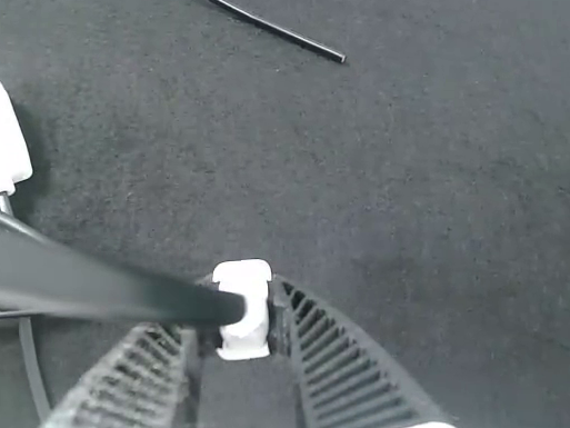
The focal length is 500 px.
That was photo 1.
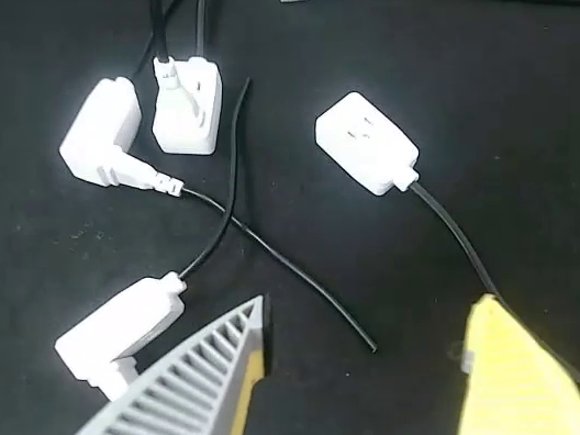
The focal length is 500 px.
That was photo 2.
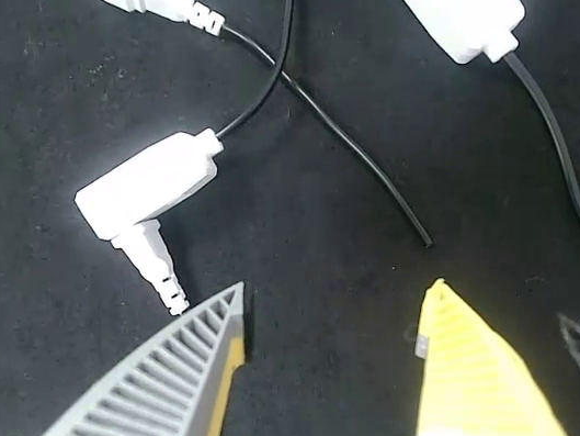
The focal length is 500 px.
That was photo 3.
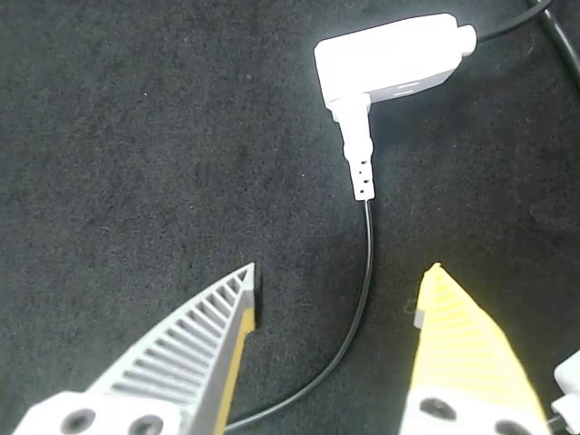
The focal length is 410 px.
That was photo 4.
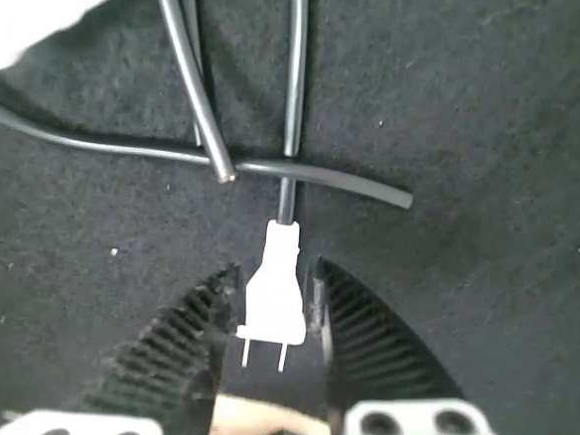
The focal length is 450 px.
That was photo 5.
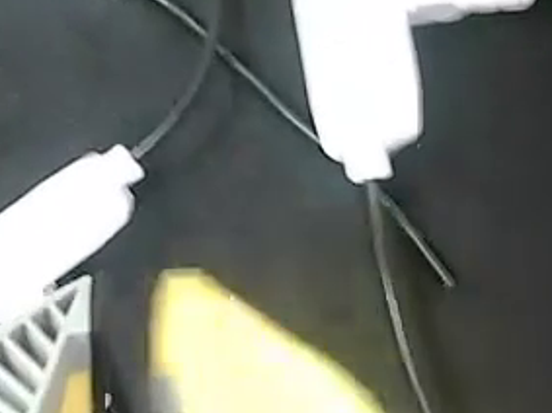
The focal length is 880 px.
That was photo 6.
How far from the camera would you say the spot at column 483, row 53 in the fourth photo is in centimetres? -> Approximately 16.9 cm.
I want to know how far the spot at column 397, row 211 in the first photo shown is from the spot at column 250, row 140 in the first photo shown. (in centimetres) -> Looks like 7.5 cm.
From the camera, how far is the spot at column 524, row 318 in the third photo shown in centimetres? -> I'd say 20.4 cm.
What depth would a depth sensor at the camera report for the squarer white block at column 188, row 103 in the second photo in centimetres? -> Depth: 25.6 cm.
